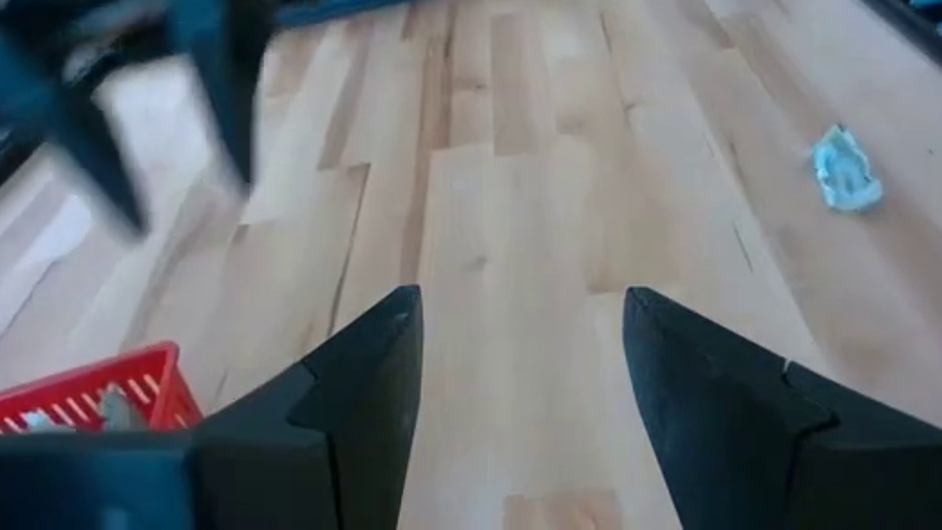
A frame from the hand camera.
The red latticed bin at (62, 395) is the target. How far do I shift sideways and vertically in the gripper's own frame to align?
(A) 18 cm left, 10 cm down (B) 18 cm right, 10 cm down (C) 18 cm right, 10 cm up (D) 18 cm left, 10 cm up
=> A
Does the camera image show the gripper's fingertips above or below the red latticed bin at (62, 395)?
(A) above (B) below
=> A
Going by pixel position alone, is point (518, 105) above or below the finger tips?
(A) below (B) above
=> B
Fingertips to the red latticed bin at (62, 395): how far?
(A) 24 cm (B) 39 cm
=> A
